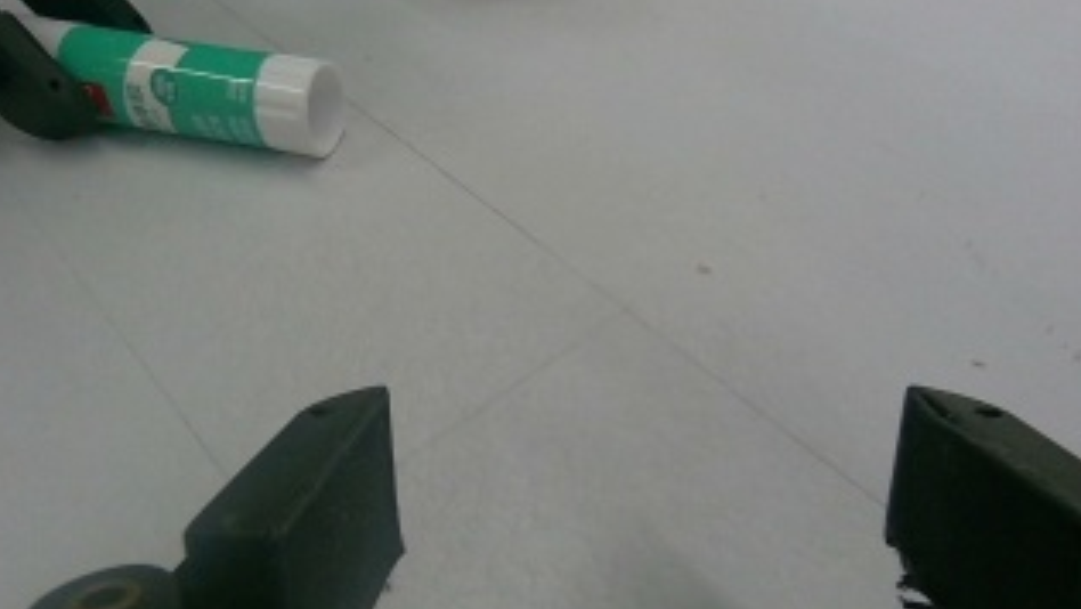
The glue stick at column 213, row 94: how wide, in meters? For the glue stick at column 213, row 94, the width is 0.023 meters.
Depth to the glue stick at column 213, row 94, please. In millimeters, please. The glue stick at column 213, row 94 has a depth from the camera of 198 millimeters.
